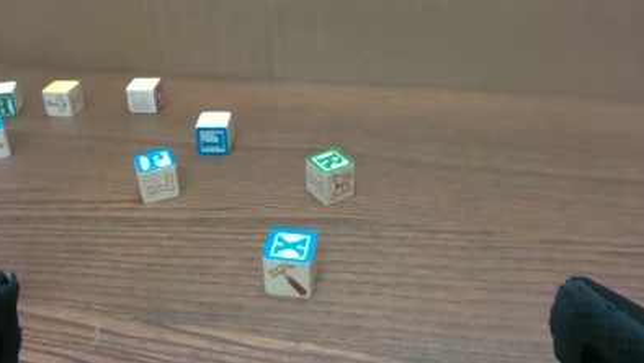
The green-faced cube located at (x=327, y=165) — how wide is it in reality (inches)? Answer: about 1.5 in
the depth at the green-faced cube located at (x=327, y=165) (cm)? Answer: about 41.8 cm
